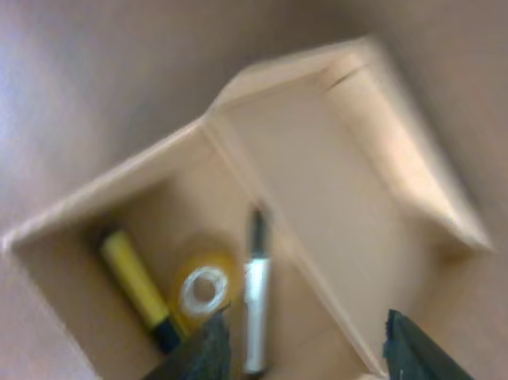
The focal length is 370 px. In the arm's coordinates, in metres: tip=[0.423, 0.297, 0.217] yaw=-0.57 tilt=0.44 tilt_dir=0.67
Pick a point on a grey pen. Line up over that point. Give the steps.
Grey pen: pixel (259, 264)
Spot straight below the gripper: (270, 233)
Error right in the image ≈ -0.010 m
Error up in the image ≈ -0.024 m
Image right, in the arm's axes = (cos(yaw), sin(yaw)) = (cos(-0.57), sin(-0.57)) = (0.842, -0.540)
Image up, in the arm's axes = (-sin(yaw), cos(yaw)) = (0.540, 0.842)
Move = error right × image right + error up × image up = -0.010 × (0.842, -0.540) + (-0.024) × (0.540, 0.842) = (-0.021, -0.015) m
Target = tip + move = (0.423, 0.297) + (-0.021, -0.015) = (0.402, 0.282) m
Distance to move = √((-0.021)² + (-0.015)²) = 0.026 m
Lined up already (within 0.02 m)? 0.026 ≥ 0.02, so no
